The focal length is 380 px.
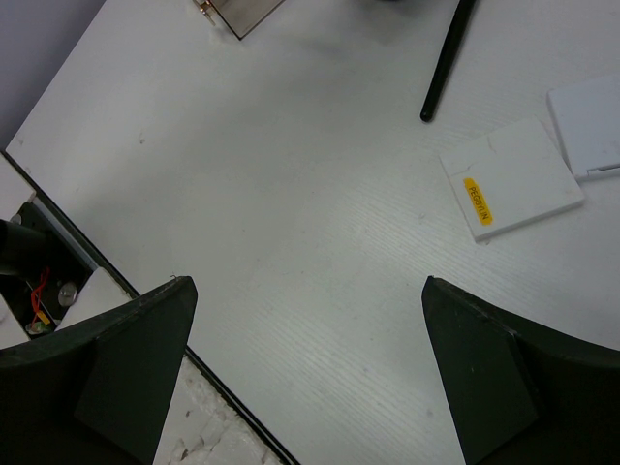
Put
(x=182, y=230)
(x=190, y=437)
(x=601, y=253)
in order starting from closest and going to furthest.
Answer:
(x=601, y=253), (x=190, y=437), (x=182, y=230)

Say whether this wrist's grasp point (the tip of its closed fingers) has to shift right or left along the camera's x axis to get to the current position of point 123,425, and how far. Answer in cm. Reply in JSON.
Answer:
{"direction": "left", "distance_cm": 4.5}

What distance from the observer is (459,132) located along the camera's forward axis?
31.6 centimetres

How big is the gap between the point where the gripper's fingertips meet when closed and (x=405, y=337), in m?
0.168

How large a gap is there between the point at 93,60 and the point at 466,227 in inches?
23.79

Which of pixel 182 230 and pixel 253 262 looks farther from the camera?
pixel 182 230

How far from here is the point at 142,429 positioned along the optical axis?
10.3 cm

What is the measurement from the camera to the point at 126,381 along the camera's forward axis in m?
0.095

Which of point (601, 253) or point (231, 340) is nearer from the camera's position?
point (601, 253)

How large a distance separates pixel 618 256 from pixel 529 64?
6.54 inches

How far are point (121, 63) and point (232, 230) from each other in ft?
1.175

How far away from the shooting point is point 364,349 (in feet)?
0.974

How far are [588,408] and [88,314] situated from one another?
0.475 metres

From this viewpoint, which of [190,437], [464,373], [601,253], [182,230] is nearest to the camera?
[464,373]

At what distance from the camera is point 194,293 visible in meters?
0.151

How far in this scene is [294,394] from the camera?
1.014 ft

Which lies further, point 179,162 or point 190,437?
point 179,162

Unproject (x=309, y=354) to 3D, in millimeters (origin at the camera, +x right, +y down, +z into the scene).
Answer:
(2, 101, 314)

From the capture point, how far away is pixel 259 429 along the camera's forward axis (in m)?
0.317

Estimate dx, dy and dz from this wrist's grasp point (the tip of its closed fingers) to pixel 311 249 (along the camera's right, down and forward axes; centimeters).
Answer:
(0.4, -0.4, 19.1)

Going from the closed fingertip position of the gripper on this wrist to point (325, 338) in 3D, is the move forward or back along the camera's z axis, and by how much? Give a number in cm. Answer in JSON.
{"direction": "forward", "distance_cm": 16.3}

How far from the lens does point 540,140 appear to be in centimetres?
28.2

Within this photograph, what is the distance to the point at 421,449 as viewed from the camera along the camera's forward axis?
10.31 inches

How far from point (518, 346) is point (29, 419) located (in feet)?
0.306

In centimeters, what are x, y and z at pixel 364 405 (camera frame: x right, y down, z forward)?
(4.4, 13.1, 28.5)

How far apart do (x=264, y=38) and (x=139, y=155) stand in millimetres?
210

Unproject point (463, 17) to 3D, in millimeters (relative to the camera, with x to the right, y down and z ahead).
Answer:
(139, -188, 334)
